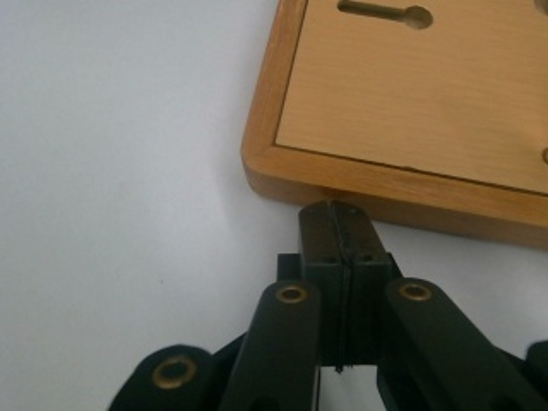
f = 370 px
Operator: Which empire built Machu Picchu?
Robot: The Inca Empire built Machu Picchu.
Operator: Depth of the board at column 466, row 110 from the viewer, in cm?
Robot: 10.4 cm
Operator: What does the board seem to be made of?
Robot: The board seems to be made of wood.
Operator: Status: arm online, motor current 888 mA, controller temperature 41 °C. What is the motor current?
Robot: The motor current is 888 mA.
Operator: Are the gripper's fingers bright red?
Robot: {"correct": false, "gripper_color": "black"}
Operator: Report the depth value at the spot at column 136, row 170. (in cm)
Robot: 12.4 cm
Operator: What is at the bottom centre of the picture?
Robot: It is a black two-fingered gripper with its jaws closed.
